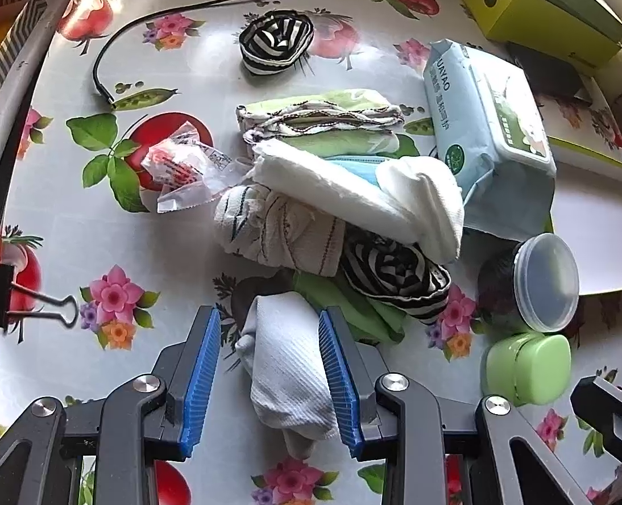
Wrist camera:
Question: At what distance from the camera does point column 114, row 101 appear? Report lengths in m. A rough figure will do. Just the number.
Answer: 0.23

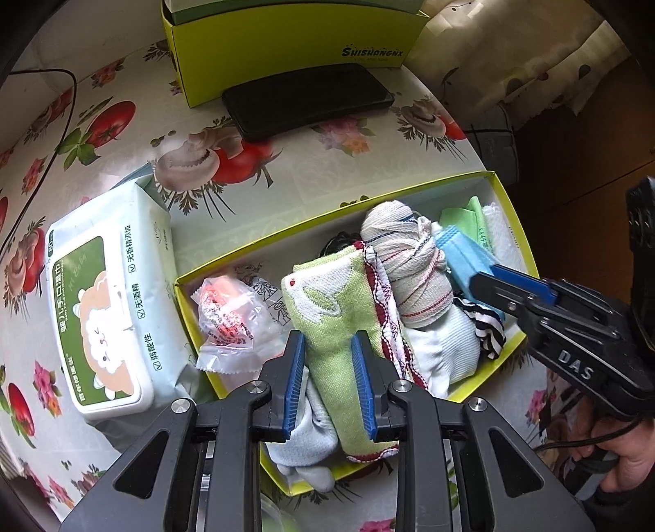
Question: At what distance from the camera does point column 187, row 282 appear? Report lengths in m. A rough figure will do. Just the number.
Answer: 0.13

